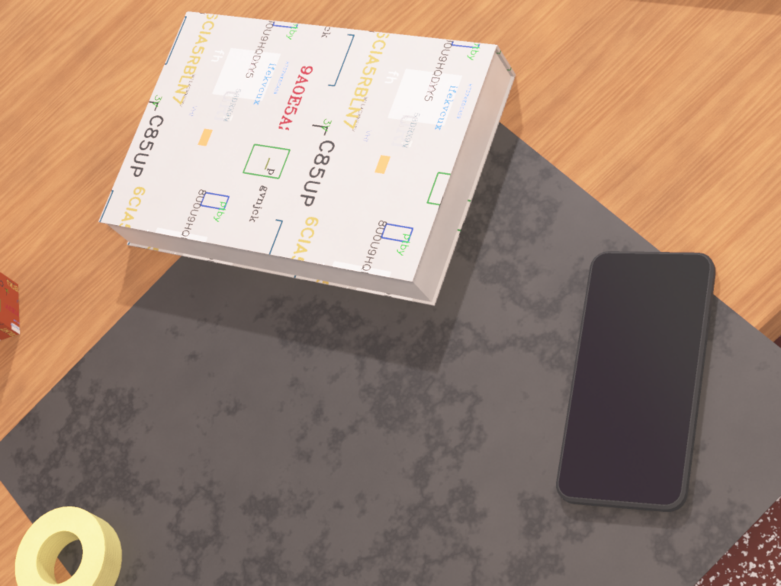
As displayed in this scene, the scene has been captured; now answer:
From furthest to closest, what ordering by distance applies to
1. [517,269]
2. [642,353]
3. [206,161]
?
[206,161], [517,269], [642,353]

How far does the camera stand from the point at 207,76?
102.1 centimetres

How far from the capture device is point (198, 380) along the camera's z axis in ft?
3.198

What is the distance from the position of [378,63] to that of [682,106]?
185 millimetres

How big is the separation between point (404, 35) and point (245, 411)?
24.6 cm

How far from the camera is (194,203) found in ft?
3.229

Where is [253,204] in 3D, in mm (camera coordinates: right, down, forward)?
(-82, -53, 966)

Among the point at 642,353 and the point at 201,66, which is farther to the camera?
the point at 201,66

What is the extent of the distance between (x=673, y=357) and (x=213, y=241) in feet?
0.948

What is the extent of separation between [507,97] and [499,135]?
26 mm

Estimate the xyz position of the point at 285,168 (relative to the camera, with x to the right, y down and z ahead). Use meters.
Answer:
(-0.063, -0.075, 0.968)

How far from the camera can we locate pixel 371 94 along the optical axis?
3.166ft

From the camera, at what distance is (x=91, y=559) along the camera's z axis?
93.0cm

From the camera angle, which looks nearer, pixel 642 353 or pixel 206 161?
pixel 642 353

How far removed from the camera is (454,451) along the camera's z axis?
890 mm

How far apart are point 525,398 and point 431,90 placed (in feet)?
0.641

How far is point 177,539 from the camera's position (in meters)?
0.936

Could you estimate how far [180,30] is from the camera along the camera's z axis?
3.431 feet

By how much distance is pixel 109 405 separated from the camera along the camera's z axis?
0.993 metres

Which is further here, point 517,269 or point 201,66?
point 201,66

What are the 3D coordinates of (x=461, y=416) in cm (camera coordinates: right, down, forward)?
(4.0, 6.9, 89.7)

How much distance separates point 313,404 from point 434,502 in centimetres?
10.1

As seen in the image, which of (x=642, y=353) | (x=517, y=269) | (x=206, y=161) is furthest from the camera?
(x=206, y=161)
